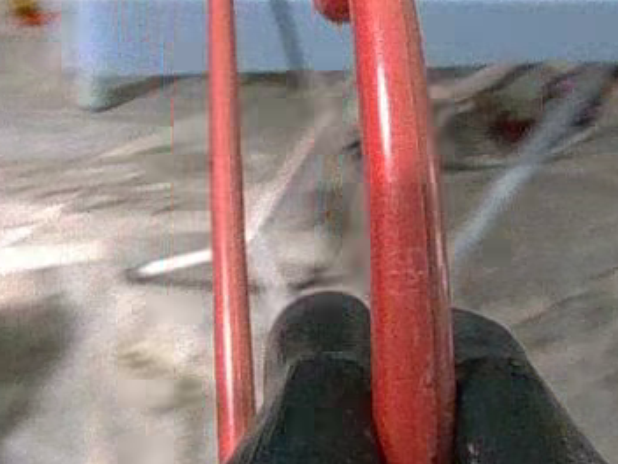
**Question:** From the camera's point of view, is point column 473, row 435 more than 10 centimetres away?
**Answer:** Nope.

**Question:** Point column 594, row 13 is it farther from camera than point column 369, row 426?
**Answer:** Yep.

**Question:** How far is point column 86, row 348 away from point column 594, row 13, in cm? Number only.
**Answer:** 91.5

